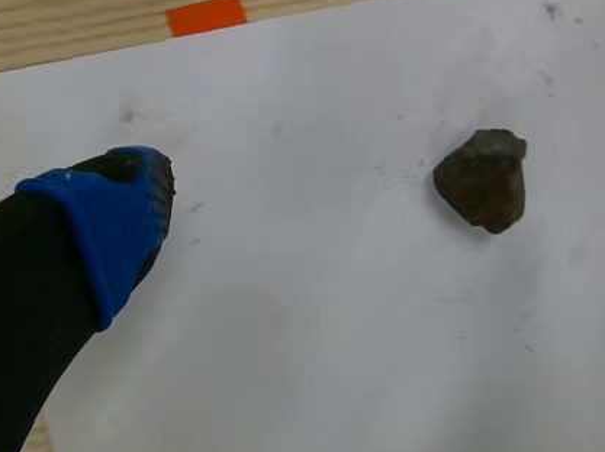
Q: Tapping the dark rock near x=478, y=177 on its left edge sends it which way, away from the centre or toward the centre of the image?
A: Away from the centre.
Q: Is the dark rock closer to the image's right edge than to its left edge?
A: Yes.
